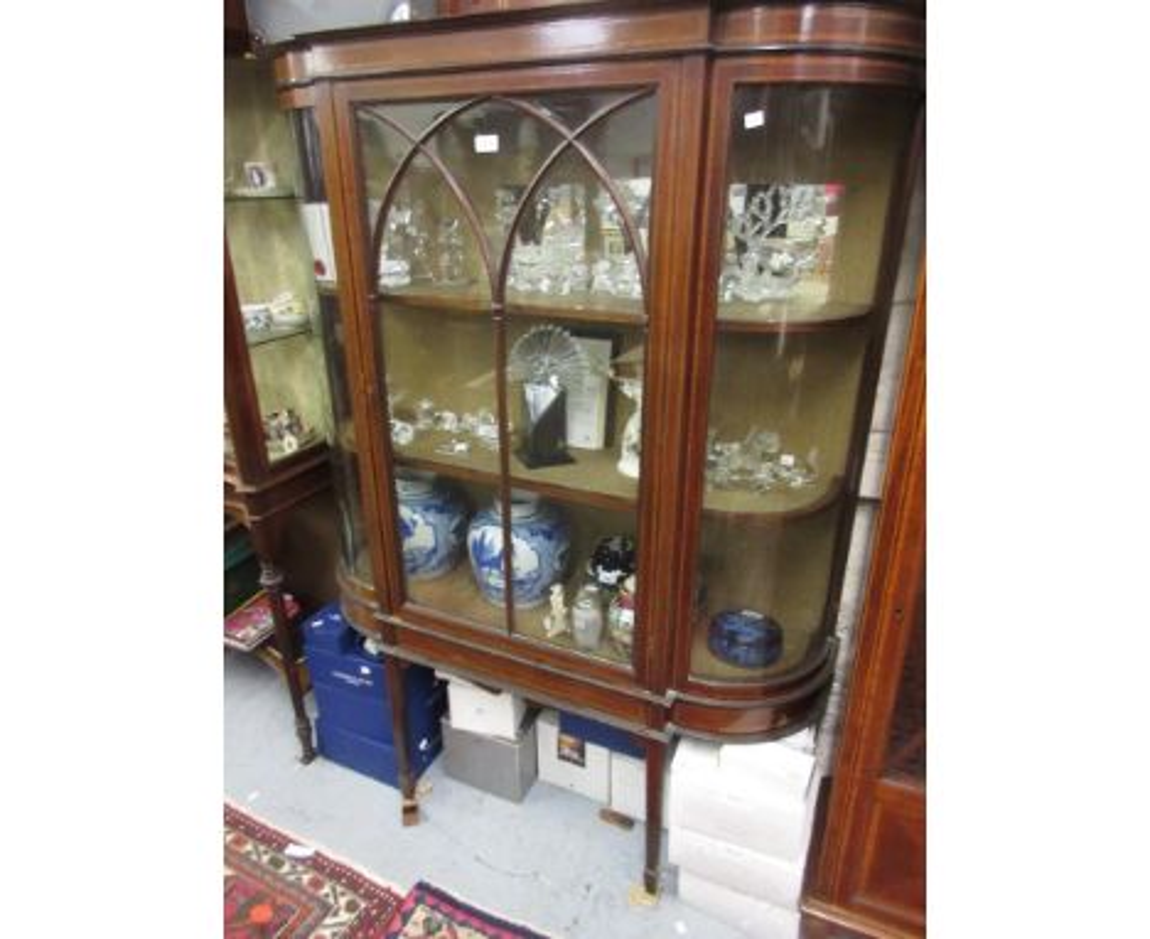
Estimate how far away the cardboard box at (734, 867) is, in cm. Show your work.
Edges: (667, 848), (800, 888)
Real span ≈ 26.0 cm
Apparent span = √((800 − 667)² + (888 − 848)²) = 139 px
Focal length ≈ 680 px
Depth = focal length × real span / apparent span = 680 × 26.0 / 139 = 127.2 cm
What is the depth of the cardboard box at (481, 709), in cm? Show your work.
Edges: (437, 677), (525, 703)
Real span ≈ 21.1 cm
Apparent span = √((525 − 437)² + (703 − 677)²) = 92 px
Depth = focal length × real span / apparent span = 680 × 21.1 / 92 = 156.0 cm
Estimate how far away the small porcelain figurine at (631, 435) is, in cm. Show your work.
Edges: (631, 379), (628, 478)
Real span ≈ 16.7 cm
Apparent span = √((631 − 628)² + (478 − 379)²) = 99 px
Depth = focal length × real span / apparent span = 680 × 16.7 / 99 = 114.7 cm
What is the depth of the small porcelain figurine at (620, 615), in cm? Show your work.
Edges: (629, 575), (626, 655)
Real span ≈ 14.4 cm
Apparent span = √((629 − 626)² + (655 − 575)²) = 80 px
Depth = focal length × real span / apparent span = 680 × 14.4 / 80 = 122.4 cm
